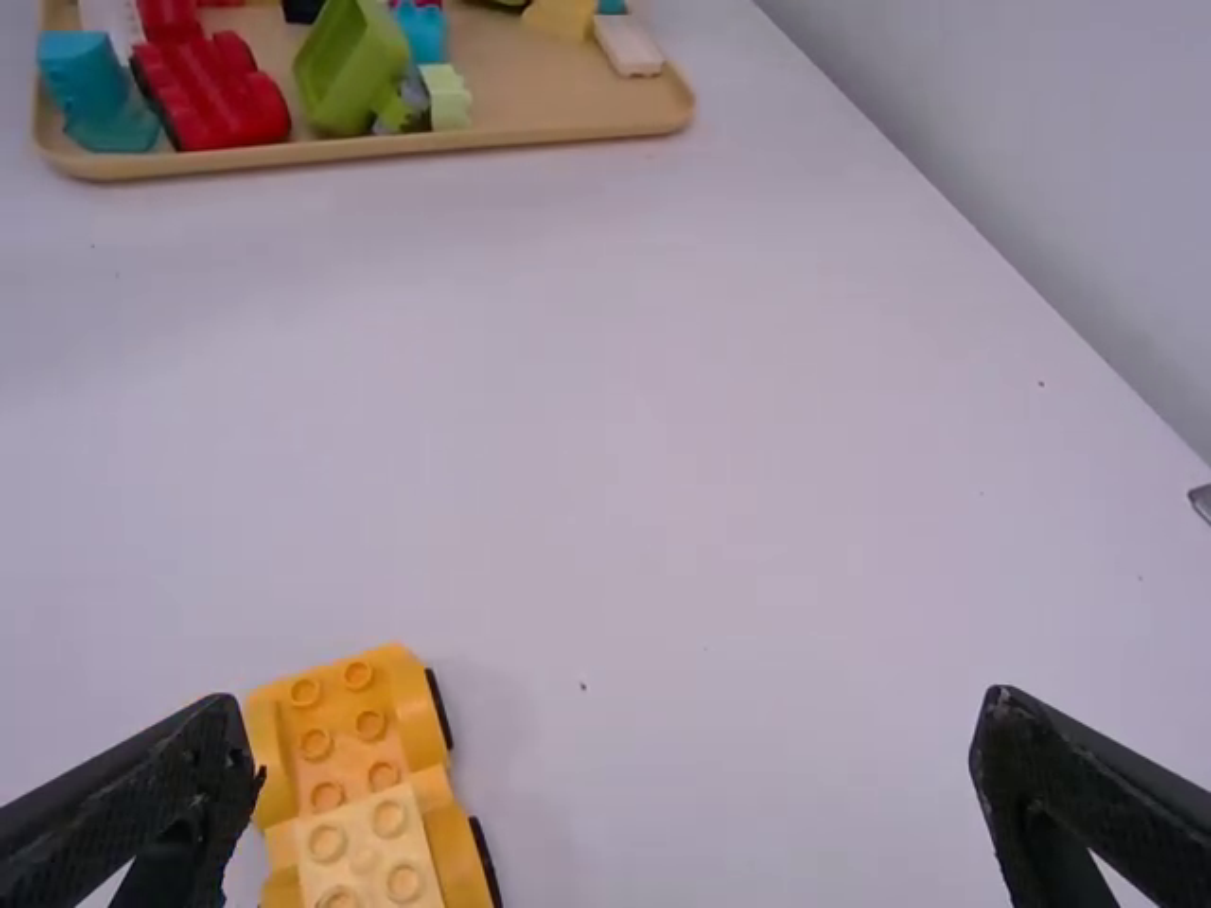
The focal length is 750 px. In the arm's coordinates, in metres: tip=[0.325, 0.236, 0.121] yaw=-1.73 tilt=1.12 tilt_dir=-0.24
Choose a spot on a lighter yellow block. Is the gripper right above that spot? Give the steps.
Lighter yellow block: at (366, 857)
Spot straight below the gripper: (538, 904)
Error right in the picture: about -0.046 m
Error up in the picture: about 0.005 m
Picture right, in the arm's axes = (cos(yaw), sin(yaw)) = (cos(-1.73), sin(-1.73)) = (-0.159, -0.987)
Picture up, in the arm's axes = (-sin(yaw), cos(yaw)) = (0.987, -0.159)
Move = error right * picture right + error up * picture up = -0.046 * (-0.159, -0.987) + 0.005 * (0.987, -0.159) = (0.012, 0.045) m
New position = tip + move = (0.325, 0.236) + (0.012, 0.045) = (0.337, 0.281) m
Length of the move = sqrt(0.012^2 + 0.045^2) = 0.047 m
Lined up (within 0.02 m)? 0.047 >= 0.02, so no
